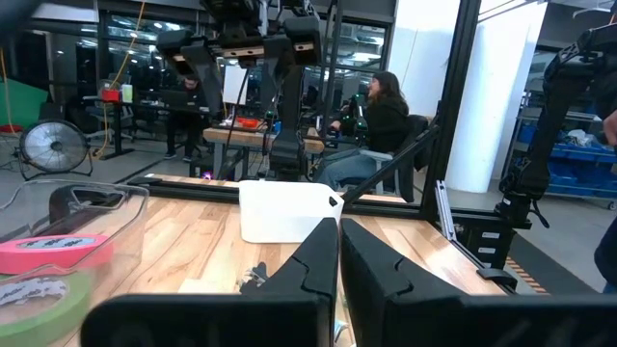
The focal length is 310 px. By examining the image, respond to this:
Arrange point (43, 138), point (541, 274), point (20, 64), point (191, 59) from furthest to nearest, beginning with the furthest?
point (20, 64) → point (43, 138) → point (541, 274) → point (191, 59)

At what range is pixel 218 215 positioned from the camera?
0.667 m

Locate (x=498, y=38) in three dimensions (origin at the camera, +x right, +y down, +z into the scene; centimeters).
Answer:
(242.6, -178.0, 398.2)

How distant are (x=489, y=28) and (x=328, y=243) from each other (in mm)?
4948

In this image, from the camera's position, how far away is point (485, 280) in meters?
0.531

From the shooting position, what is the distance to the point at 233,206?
2.393 ft

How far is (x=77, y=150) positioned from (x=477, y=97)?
4.602m

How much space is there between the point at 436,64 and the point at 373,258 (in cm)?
464.0

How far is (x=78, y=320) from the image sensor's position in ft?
1.094

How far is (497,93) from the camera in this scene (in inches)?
159.84

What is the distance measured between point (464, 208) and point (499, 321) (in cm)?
91.4

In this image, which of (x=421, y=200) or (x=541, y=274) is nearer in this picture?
(x=421, y=200)

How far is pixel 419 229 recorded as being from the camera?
0.723 metres

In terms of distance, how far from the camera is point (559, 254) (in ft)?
9.058

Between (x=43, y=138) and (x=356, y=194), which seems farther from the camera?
(x=43, y=138)

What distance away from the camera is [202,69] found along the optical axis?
352mm

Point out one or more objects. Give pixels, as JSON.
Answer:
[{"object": "pink ring", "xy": [53, 253]}, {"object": "tub", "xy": [284, 211]}]

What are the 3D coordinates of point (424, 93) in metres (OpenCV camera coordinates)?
(1.540, -1.124, 4.205)
